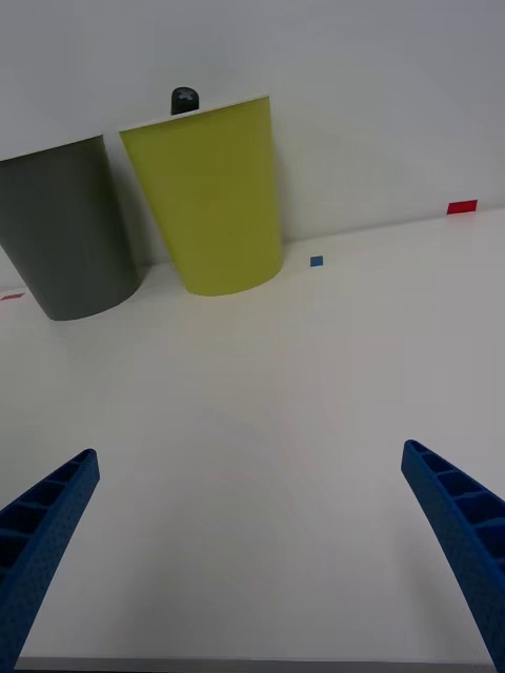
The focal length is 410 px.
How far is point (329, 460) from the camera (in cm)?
29.8
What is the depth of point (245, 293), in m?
0.57
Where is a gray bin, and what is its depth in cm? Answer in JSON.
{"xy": [63, 231], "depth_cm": 54.3}
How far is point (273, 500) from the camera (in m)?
0.28
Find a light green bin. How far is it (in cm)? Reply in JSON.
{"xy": [211, 200], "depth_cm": 50.7}
